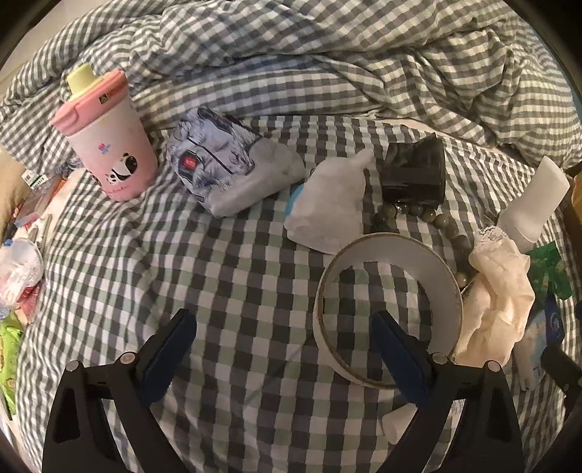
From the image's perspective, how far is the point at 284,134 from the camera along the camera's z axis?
0.208 m

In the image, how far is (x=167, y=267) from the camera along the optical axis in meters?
0.145

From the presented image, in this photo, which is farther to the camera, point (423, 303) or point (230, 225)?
point (230, 225)

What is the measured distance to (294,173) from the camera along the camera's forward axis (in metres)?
0.159

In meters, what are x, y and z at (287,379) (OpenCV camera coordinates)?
(0.003, 0.069, 0.105)

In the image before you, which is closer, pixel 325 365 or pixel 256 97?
pixel 325 365

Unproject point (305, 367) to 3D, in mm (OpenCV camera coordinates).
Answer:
(12, 63, 108)

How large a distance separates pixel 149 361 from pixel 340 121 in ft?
0.853

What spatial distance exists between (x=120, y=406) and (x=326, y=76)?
295 mm

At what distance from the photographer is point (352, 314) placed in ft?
0.397

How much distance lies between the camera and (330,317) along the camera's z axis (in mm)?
121

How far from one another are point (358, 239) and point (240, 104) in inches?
8.03

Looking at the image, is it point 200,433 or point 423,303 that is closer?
point 200,433

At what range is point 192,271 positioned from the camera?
14.1 centimetres

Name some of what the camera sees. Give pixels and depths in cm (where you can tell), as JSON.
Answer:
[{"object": "bead bracelet", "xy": [436, 218]}, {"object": "white crumpled wrapper", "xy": [330, 207], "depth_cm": 11.7}, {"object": "white tape roll", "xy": [386, 309]}, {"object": "grey printed pouch", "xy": [232, 160], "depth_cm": 14.7}, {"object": "pink panda cup", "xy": [109, 135], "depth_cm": 13.9}, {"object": "black box", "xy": [414, 171], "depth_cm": 13.0}]

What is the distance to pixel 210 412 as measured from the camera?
0.317 ft

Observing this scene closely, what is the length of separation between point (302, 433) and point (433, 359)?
7.6 cm

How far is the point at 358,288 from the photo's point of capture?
12.9cm
